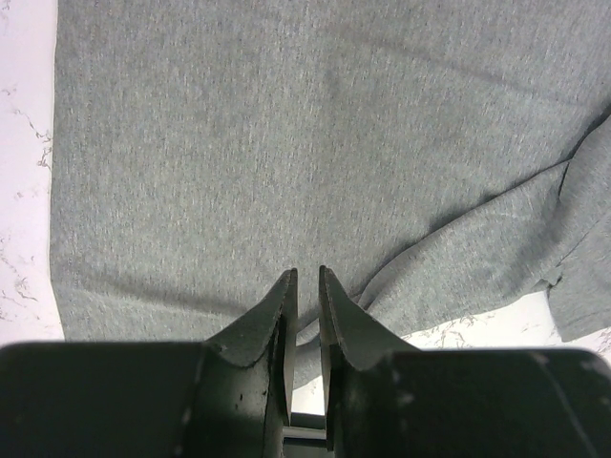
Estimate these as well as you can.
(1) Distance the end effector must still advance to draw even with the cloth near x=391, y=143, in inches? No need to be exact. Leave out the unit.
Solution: 5
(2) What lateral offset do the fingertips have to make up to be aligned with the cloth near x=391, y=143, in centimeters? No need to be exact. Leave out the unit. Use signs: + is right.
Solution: 6
